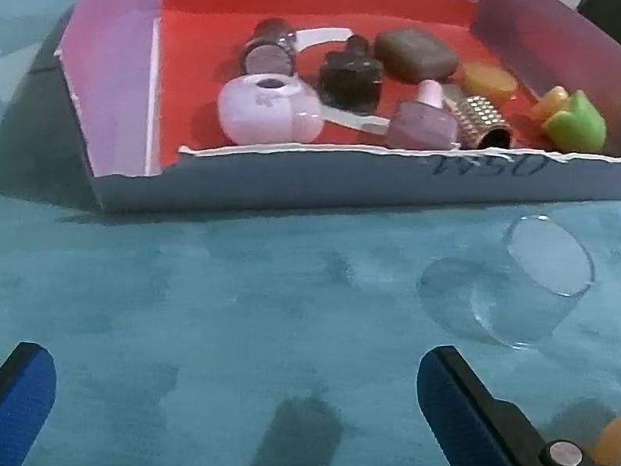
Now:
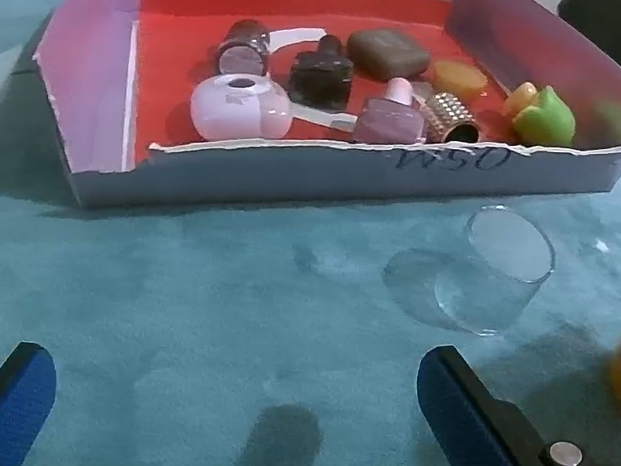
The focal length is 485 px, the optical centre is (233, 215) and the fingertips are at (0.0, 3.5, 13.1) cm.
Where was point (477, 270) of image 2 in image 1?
[511, 281]
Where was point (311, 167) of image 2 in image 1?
[343, 173]
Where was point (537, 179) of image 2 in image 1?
[571, 186]
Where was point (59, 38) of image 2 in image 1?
[79, 35]
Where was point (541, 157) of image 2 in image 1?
[576, 164]
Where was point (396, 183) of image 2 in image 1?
[431, 191]
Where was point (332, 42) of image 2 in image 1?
[360, 43]
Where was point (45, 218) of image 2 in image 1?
[64, 223]
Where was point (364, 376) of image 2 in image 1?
[393, 388]
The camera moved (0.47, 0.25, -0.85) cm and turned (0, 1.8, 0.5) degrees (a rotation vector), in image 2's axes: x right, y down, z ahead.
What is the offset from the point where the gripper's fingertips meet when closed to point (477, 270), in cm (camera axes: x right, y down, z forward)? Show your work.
In image 1: (511, 281)
Lens distortion: too large to triangulate
Depth by eye ≈ 18.7 cm
Right of the camera ≈ 10.4 cm
Down from the camera ≈ 2.3 cm
Offset = (right, down, depth) − fingertips = (10.4, 2.3, 18.7) − (0.0, 3.5, 13.1) = (10.4, -1.2, 5.6) cm
Would closing now pinch that exact spot? no
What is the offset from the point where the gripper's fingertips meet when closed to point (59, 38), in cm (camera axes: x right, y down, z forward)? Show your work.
In image 1: (79, 35)
Lens distortion: too large to triangulate
Depth by eye ≈ 17.1 cm
Right of the camera ≈ -6.7 cm
Down from the camera ≈ -6.9 cm
Offset = (right, down, depth) − fingertips = (-6.7, -6.9, 17.1) − (0.0, 3.5, 13.1) = (-6.7, -10.4, 4.0) cm
Would closing now pinch that exact spot? no
